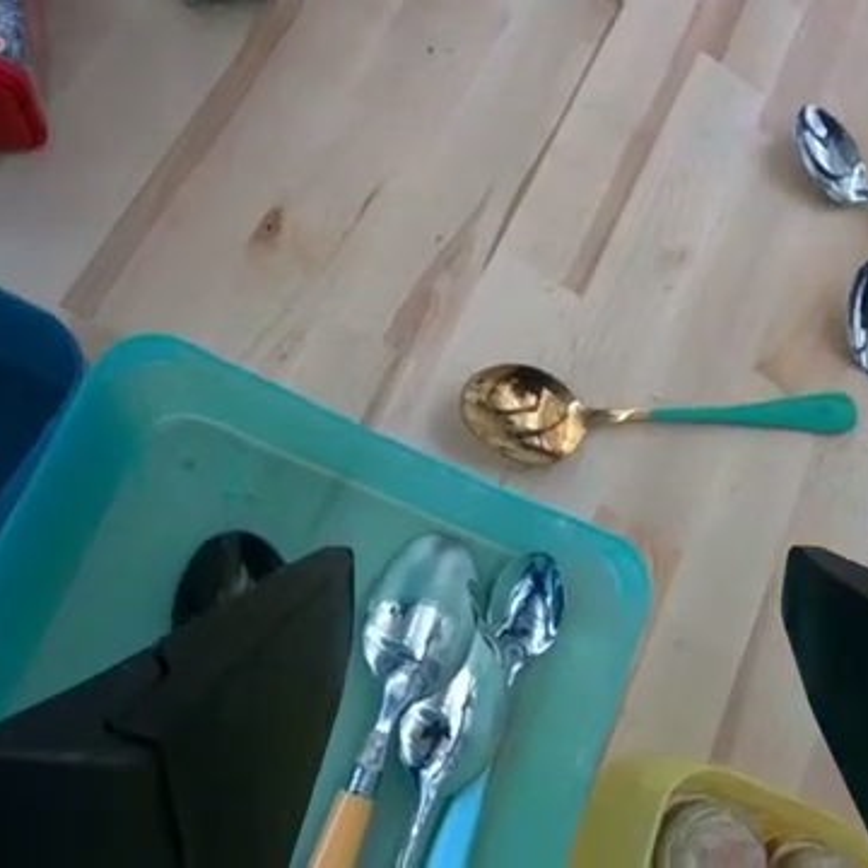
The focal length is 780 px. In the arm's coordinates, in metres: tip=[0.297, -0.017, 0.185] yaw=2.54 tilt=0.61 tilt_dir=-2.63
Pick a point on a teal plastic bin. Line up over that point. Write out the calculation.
Teal plastic bin: pixel (196, 454)
Where the gripper would land: (383, 589)
Gap right in the picture ≈ -0.069 m
Gap up in the picture ≈ 0.049 m
Picture right, in the arm's axes = (cos(yaw), sin(yaw)) = (cos(2.54), sin(2.54)) = (-0.824, 0.566)
Picture up, in the arm's axes = (-sin(yaw), cos(yaw)) = (-0.566, -0.824)
Move = gap right · picture right + gap up · picture up = -0.069 · (-0.824, 0.566) + 0.049 · (-0.566, -0.824) = (0.029, -0.079) m
New position = tip + move = (0.297, -0.017) + (0.029, -0.079) = (0.326, -0.096) m
Distance to move = √(0.029² + (-0.079)²) = 0.084 m
Lined up before the move (within 0.02 m)? 0.084 ≥ 0.02, so no
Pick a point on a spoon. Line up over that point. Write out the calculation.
Spoon: pixel (828, 148)
Where the gripper would land: (383, 589)
Gap right in the picture ≈ 0.214 m
Gap up in the picture ≈ 0.215 m
Picture right, in the arm's axes = (cos(yaw), sin(yaw)) = (cos(2.54), sin(2.54)) = (-0.824, 0.566)
Picture up, in the arm's axes = (-sin(yaw), cos(yaw)) = (-0.566, -0.824)
Move = gap right · picture right + gap up · picture up = 0.214 · (-0.824, 0.566) + 0.215 · (-0.566, -0.824) = (-0.298, -0.056) m
New position = tip + move = (0.297, -0.017) + (-0.298, -0.056) = (-0.001, -0.073) m
Distance to move = √((-0.298)² + (-0.056)²) = 0.303 m
Lined up before the move (within 0.02 m)? 0.303 ≥ 0.02, so no
